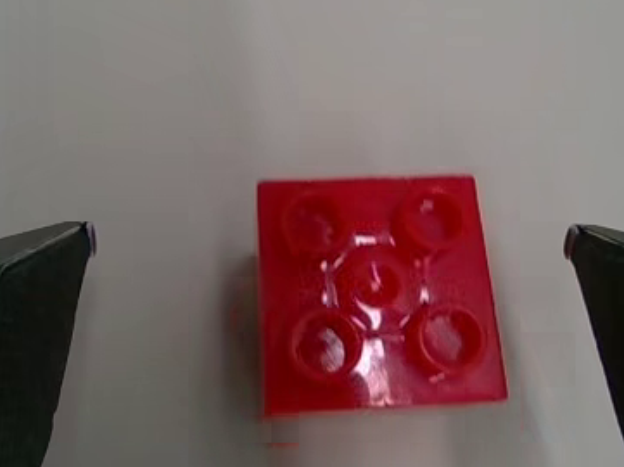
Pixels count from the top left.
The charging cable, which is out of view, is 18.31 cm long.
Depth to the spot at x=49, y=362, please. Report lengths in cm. 8.4
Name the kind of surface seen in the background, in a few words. A plain, pale grey surface
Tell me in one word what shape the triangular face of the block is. Square
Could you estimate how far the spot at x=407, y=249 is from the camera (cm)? 9.9
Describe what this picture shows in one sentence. A shiny red plastic block with round hollows in its face sits on a plain pale grey surface between two dark gripper fingers.
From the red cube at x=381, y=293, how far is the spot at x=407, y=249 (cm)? 0.7
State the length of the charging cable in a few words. 18.31 cm
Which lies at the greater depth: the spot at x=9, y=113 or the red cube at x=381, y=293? spot at x=9, y=113
